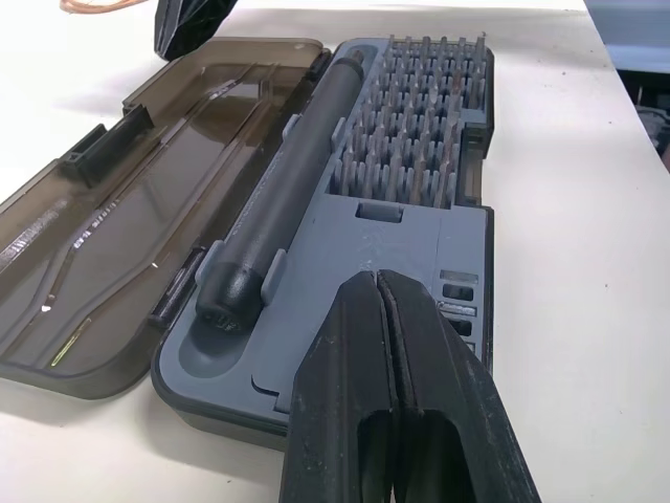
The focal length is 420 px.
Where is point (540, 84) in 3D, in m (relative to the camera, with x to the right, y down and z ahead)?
(0.114, -0.095, 0.227)

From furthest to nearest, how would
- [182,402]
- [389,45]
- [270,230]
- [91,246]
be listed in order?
[389,45] > [91,246] > [270,230] > [182,402]

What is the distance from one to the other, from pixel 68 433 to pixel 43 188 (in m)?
0.097

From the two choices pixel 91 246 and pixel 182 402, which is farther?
pixel 91 246

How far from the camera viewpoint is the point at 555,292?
0.130 metres

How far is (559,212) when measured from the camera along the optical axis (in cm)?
15.5

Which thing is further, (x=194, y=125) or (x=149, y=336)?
(x=194, y=125)

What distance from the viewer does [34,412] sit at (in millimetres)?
109

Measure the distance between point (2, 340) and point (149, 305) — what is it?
0.041 metres

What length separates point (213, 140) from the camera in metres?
0.193

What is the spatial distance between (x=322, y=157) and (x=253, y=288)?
0.202 ft

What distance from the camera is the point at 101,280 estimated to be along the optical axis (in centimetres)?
13.6

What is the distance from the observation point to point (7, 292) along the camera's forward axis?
0.427ft

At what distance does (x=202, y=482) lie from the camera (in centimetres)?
9.7

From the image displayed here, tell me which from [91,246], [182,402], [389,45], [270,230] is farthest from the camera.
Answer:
[389,45]

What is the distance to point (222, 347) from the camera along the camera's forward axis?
3.90 inches

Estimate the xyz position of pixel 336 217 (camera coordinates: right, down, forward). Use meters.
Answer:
(0.000, -0.011, 0.128)

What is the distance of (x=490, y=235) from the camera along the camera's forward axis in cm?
12.1

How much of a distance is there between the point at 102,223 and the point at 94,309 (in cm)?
4.4

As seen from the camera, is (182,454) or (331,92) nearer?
(182,454)

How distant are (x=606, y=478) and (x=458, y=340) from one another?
0.213 feet

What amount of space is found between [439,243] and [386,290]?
47 millimetres

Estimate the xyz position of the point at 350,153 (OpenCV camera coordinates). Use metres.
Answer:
(0.005, -0.035, 0.145)
